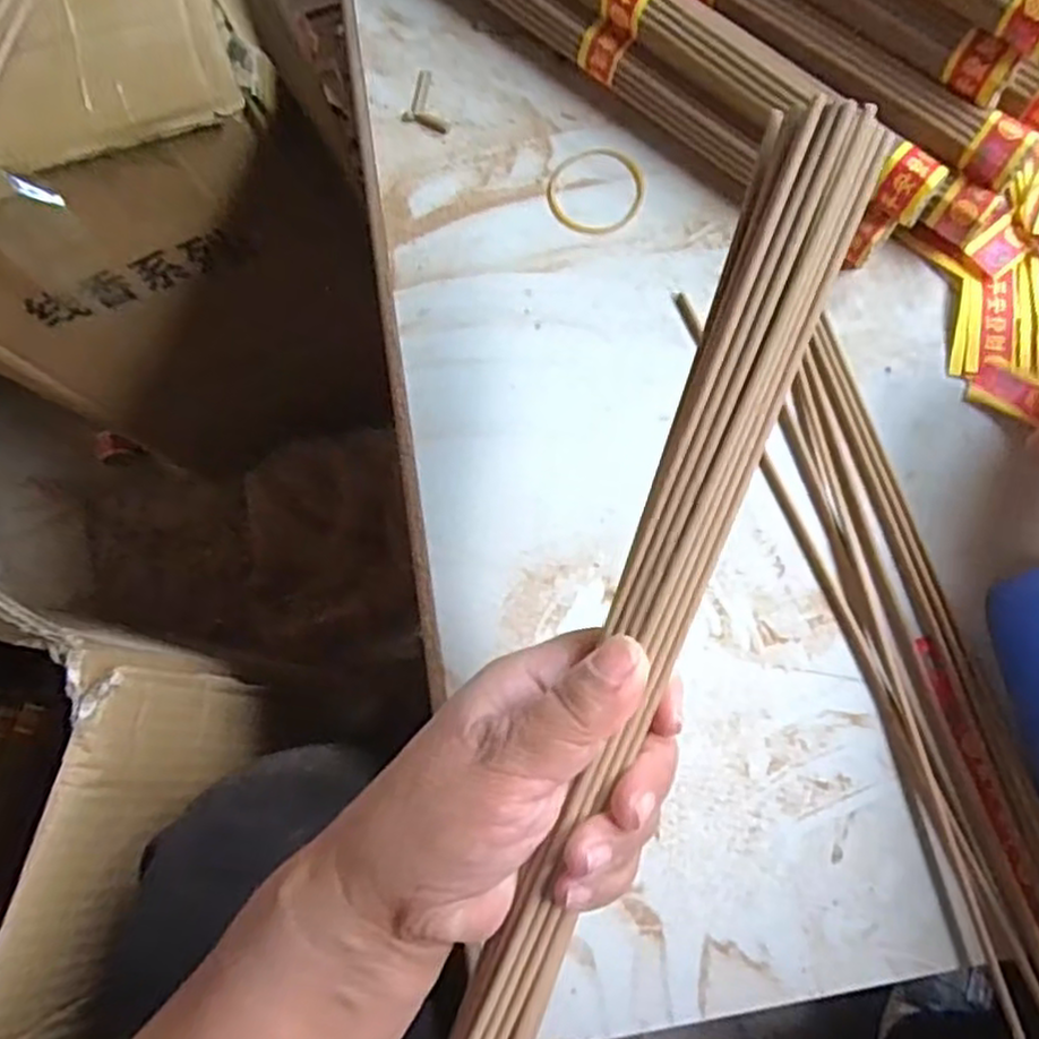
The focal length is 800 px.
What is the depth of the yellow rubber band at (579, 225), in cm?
38.0
